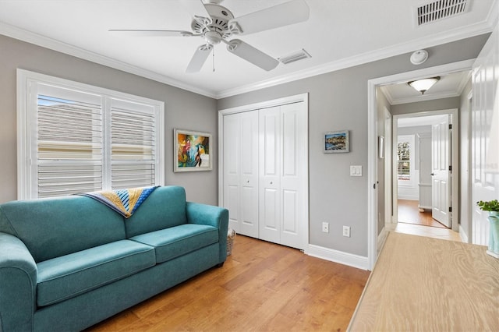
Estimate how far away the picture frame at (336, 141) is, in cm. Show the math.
Edges: (323, 141), (349, 141)
Actual size ≈ 32.3 cm
Size in pixels = 349 - 323 = 26 px
Focal length ≈ 240 px
Depth = focal length * actual size / size in pixels = 240 * 32.3 / 26 = 298.2 cm
